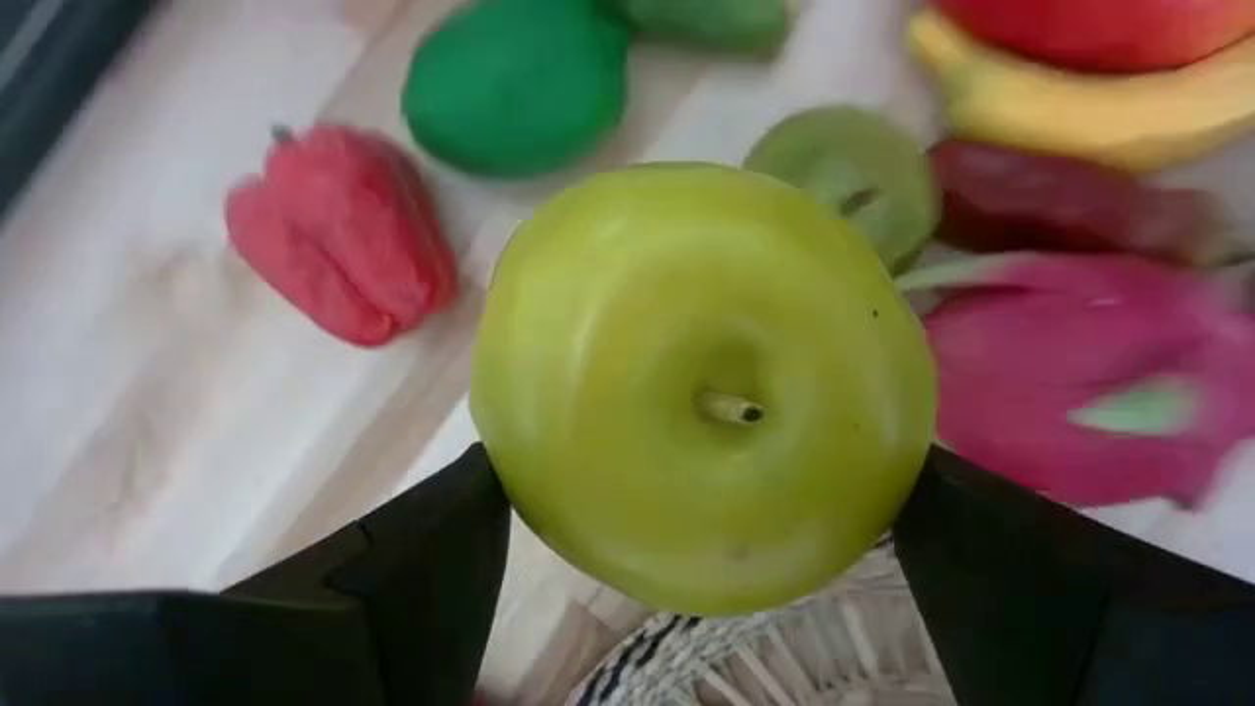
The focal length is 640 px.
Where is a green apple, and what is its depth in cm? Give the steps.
Pixel: (702, 383)
Edges: (493, 282), (908, 490)
Size in pixels = sqrt((908 - 493)**2 + (490 - 282)**2) = 464 px
Real size ~ 6.8 cm
Distance from the camera = focal length * real size / size in pixels = 640 * 6.8 / 464 = 9.4 cm
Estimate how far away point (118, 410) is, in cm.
29.4
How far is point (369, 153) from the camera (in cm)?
23.4
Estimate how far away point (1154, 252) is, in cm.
23.1
